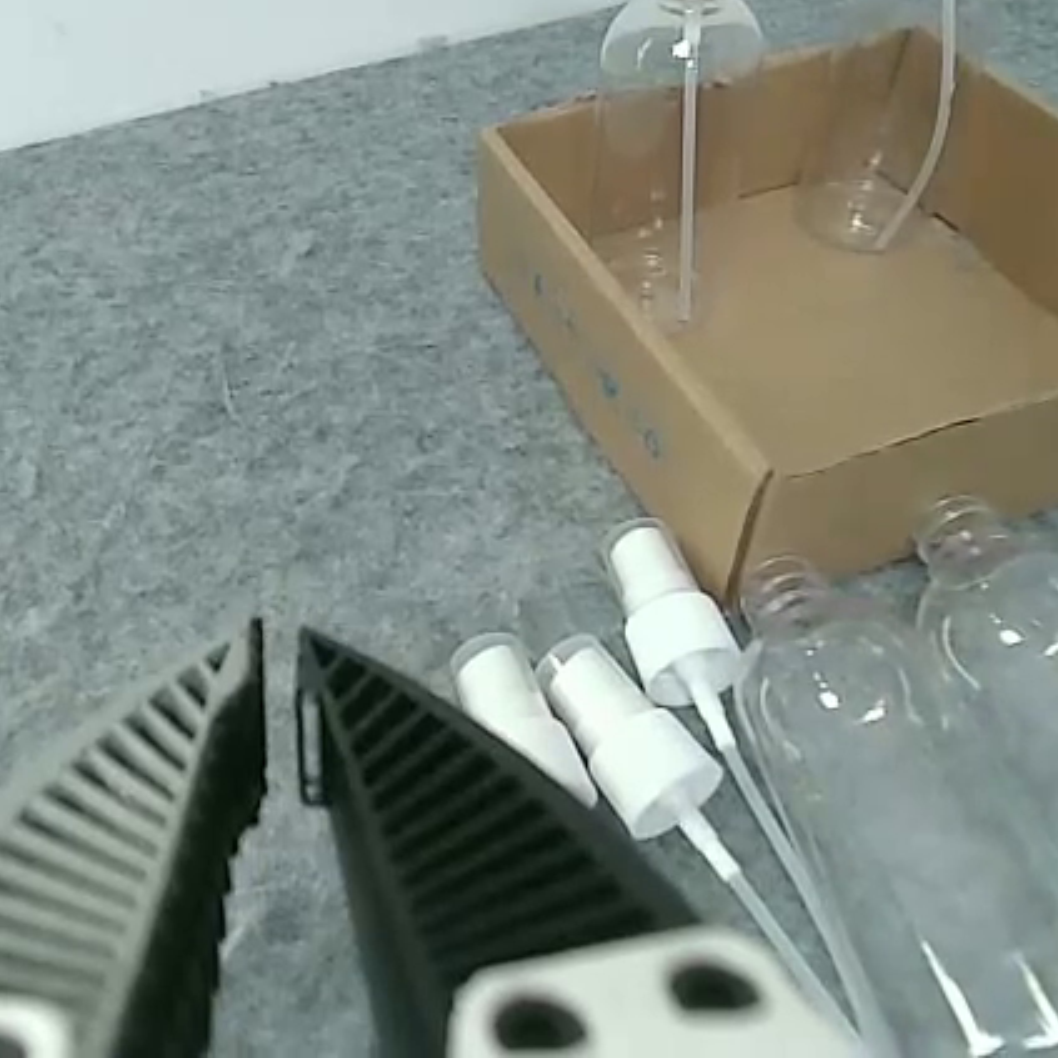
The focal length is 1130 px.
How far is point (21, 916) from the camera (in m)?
0.09
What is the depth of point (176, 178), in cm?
46.9
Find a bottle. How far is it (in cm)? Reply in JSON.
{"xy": [679, 51], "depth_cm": 33.7}
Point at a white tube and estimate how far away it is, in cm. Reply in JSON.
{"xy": [951, 26], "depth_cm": 37.5}
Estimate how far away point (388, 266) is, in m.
0.42
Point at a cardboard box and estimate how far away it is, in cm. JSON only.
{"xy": [846, 388], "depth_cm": 36.7}
